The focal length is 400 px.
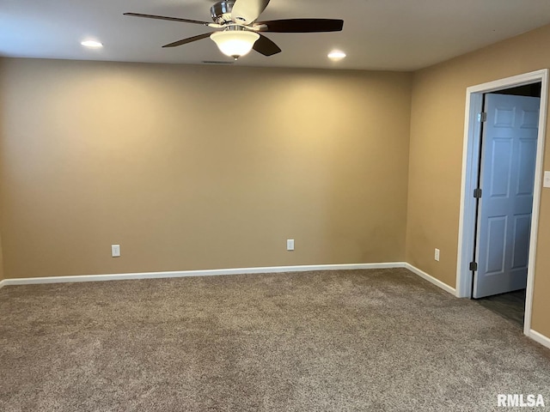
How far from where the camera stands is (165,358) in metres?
2.71

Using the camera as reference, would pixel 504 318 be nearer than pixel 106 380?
No

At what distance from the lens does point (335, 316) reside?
3.42 metres

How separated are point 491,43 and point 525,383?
2612 millimetres

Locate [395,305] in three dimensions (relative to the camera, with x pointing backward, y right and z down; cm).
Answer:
(-366, 112, 93)

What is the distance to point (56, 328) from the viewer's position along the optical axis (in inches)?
125

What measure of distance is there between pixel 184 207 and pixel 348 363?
2.55m

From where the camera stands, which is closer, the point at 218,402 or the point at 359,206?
the point at 218,402

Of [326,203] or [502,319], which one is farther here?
[326,203]

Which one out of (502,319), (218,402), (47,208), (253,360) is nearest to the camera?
(218,402)

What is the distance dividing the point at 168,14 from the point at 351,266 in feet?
11.1

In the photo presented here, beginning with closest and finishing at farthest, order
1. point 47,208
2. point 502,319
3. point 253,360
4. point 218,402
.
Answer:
point 218,402, point 253,360, point 502,319, point 47,208

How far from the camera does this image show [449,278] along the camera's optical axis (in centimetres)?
405

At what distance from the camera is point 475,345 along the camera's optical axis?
9.54 feet

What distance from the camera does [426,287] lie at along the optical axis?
4.17 m

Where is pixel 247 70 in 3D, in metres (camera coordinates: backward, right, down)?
(-4.36, -0.31, -1.49)

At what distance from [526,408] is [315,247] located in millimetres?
2756

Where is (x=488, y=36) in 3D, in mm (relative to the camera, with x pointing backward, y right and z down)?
(-3105, 1673, -1330)

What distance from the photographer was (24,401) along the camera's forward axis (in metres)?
2.24

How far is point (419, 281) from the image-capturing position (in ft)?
14.4

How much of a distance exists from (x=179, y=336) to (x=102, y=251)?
1.80 meters

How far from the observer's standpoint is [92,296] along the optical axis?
12.7 ft

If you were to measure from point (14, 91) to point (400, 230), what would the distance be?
4511 mm
